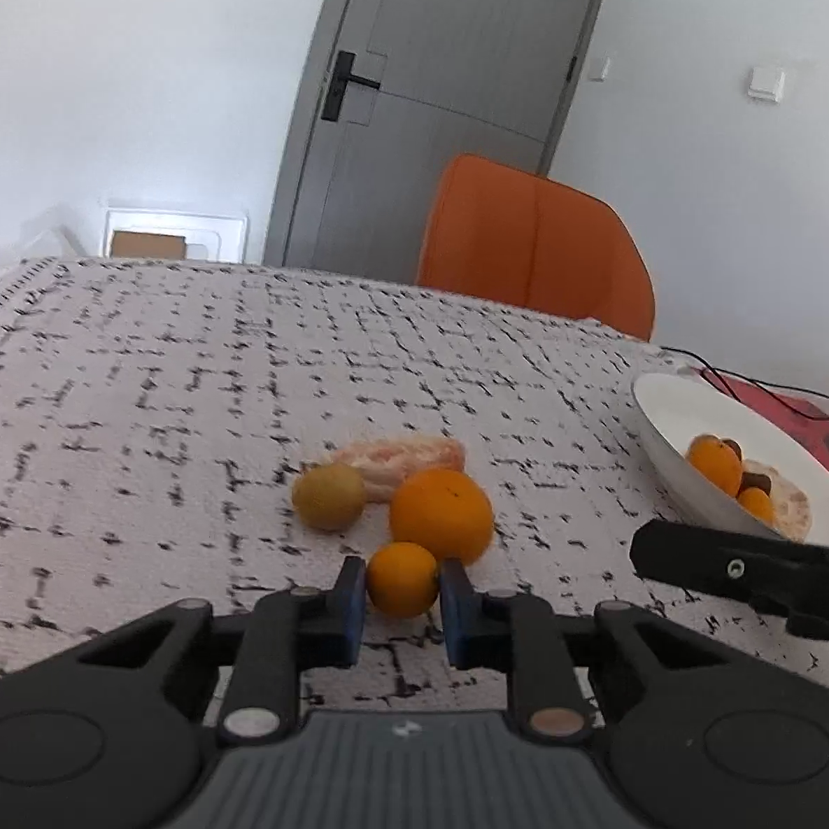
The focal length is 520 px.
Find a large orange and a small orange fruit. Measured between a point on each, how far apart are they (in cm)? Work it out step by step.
Large orange: at (439, 511), depth ≈ 17.7 cm
Small orange fruit: at (401, 571), depth ≈ 14.2 cm
Offset in the image plane ≈ 1.8 cm
Depth offset = 17.7 - 14.2 = 3.5 cm
Distance = √(offset in the image plane² + depth offset²) = √(1.8² + 3.5²) = 3.9 cm
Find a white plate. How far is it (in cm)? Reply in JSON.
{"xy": [681, 411], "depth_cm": 35.1}
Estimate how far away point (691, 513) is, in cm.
26.2
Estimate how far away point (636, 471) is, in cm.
29.8
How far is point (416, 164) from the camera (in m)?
1.492
